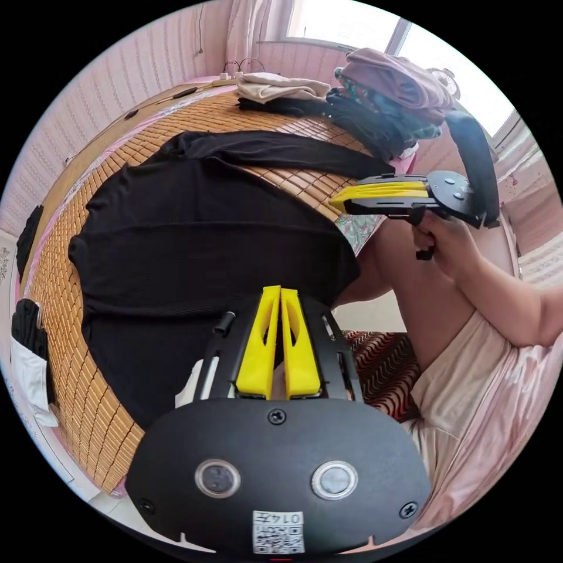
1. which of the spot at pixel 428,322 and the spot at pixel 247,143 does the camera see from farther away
The spot at pixel 247,143
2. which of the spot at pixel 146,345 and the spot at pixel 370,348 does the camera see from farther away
The spot at pixel 370,348
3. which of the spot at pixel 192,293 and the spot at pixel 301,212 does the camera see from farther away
The spot at pixel 301,212
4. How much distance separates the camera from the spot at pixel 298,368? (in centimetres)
7 cm
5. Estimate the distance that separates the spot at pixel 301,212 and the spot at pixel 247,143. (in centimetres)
22 cm
